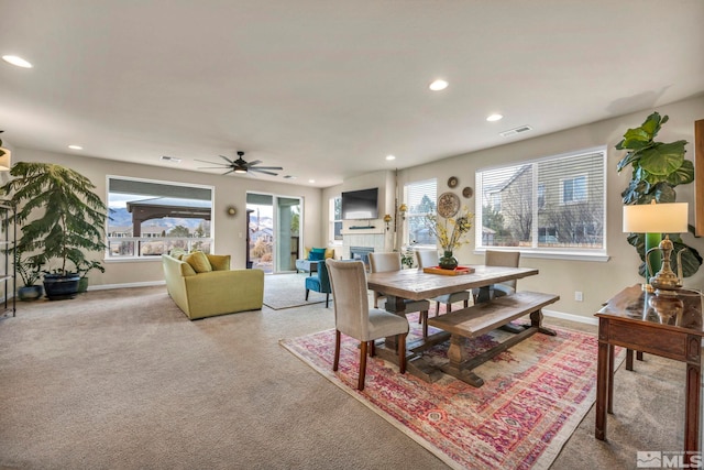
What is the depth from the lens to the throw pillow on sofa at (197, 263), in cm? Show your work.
Opposite edges: (182, 259), (209, 259)
Real span parallel to the image plane ~ 35.6 cm
Apparent span = 209 - 182 = 27 px
Focal length ~ 290 px
Distance from the camera = focal length * real span / apparent span = 290 * 35.6 / 27 = 382.4 cm
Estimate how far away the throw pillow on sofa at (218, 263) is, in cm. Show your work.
Opposite edges: (207, 258), (230, 258)
Real span parallel to the image plane ~ 33.6 cm
Apparent span = 230 - 207 = 23 px
Distance from the camera = focal length * real span / apparent span = 290 * 33.6 / 23 = 423.7 cm
